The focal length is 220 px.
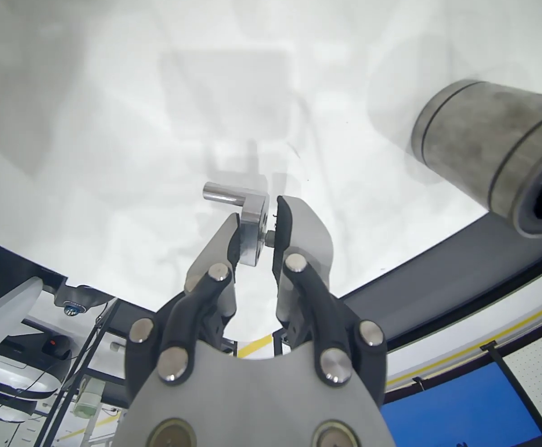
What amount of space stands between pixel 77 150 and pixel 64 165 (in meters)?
0.017

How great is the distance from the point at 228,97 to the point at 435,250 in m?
0.565

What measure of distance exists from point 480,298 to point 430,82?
79.8 centimetres

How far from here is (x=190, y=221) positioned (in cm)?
15.6

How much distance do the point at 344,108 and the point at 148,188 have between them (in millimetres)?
130

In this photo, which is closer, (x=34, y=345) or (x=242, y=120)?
(x=242, y=120)

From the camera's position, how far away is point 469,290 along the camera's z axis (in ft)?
1.907

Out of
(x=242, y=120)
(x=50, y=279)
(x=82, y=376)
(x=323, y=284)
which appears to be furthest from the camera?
(x=82, y=376)

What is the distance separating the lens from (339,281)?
0.207 meters

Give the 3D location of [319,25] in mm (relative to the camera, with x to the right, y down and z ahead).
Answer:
(22, -89, 90)

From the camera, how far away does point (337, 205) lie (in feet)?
0.499

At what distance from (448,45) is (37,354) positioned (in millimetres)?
2010

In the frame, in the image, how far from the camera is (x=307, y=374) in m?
0.058

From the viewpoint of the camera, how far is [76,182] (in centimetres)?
13.3

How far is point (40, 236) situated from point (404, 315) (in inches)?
30.40

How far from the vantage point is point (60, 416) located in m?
0.619

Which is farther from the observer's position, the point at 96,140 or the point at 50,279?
the point at 50,279

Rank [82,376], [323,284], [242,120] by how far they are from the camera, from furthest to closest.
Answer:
1. [82,376]
2. [242,120]
3. [323,284]

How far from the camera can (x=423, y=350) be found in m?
1.644

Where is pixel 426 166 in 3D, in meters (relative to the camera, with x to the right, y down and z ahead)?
(0.100, -0.036, 0.135)

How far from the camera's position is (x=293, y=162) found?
0.429 ft

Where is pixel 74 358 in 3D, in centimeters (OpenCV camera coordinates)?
(-134.7, 92.9, 133.9)

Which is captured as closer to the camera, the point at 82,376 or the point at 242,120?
the point at 242,120
